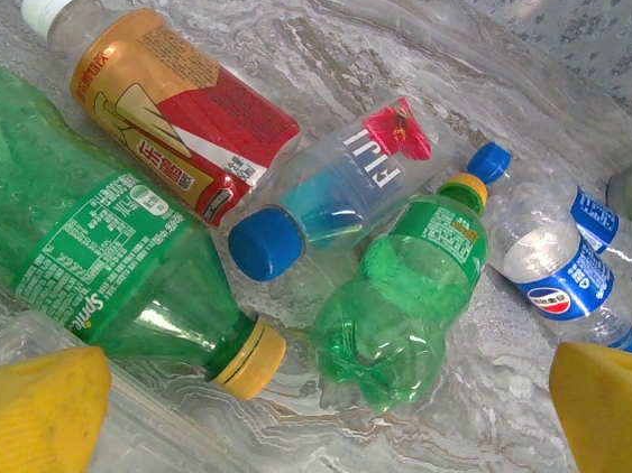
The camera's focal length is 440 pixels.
If you flipped this picture across its horizontal axis, on which side of the green bottle at (378, 332) would the orange-red bottle at (192, 120) be: right or left? -> Left.
Hit the orange-red bottle at (192, 120) sideways toward the farthest side edge of the frame. Which way is that, right or left? -> Right.
